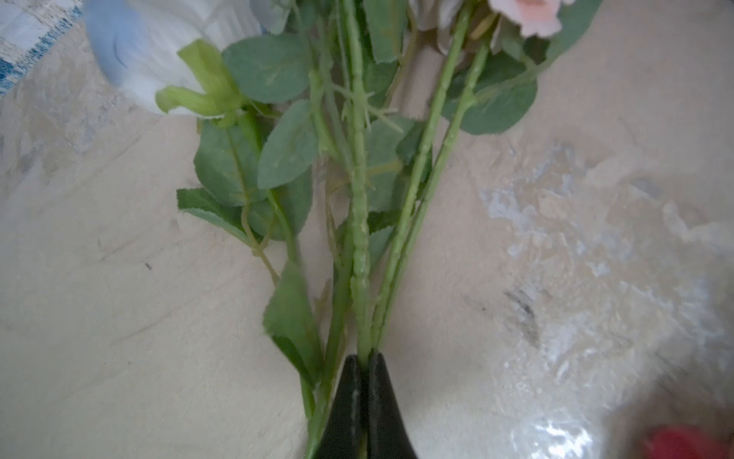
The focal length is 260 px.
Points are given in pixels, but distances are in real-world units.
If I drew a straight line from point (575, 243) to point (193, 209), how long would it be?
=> Roughly 16.3 cm.
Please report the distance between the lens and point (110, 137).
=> Roughly 15.2 cm.
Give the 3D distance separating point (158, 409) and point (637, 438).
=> Roughly 20.4 cm.
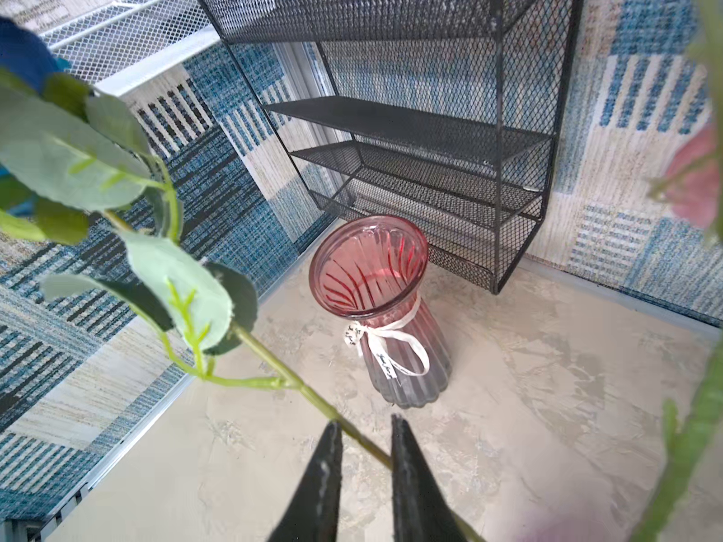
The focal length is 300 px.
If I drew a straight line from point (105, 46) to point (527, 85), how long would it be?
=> Roughly 45.0 cm.
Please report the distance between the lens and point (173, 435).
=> Roughly 45.2 cm.
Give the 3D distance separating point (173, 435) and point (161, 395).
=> Roughly 13.4 cm.
